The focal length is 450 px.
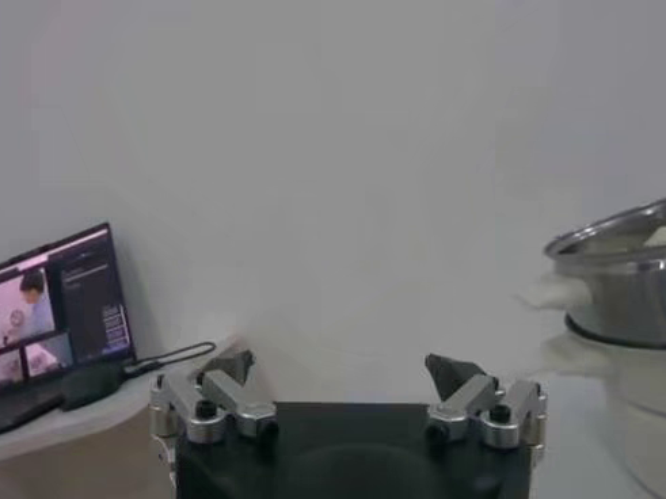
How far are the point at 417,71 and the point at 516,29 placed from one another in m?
0.153

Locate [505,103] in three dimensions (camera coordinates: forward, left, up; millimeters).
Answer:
(674, -258, 219)

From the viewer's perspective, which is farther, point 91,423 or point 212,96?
point 212,96

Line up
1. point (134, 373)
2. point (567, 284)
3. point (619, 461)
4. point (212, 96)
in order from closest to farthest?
1. point (567, 284)
2. point (619, 461)
3. point (134, 373)
4. point (212, 96)

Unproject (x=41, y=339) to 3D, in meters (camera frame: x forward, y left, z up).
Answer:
(0.805, 0.539, -0.166)

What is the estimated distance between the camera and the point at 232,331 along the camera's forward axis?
778 mm

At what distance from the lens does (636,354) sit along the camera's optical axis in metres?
0.333

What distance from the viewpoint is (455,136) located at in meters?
0.691

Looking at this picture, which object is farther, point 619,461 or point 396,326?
point 396,326

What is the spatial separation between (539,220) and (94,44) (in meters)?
0.833

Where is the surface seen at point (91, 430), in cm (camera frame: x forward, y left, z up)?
(45.5, 25.2, -18.9)

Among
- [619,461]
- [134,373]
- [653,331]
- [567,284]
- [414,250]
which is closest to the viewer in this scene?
[653,331]

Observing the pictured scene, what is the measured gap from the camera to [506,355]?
2.272 feet

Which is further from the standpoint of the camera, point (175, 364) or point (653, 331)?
point (175, 364)

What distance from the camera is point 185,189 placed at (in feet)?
2.574

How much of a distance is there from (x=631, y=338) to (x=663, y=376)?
0.104 ft

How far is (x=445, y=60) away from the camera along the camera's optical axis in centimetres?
68.8

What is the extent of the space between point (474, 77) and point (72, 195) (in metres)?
0.741

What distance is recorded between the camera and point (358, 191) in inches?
28.51

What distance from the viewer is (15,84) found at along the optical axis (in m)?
0.847

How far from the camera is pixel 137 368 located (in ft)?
2.107

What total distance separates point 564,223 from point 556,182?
62 millimetres

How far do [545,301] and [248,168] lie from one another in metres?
0.531
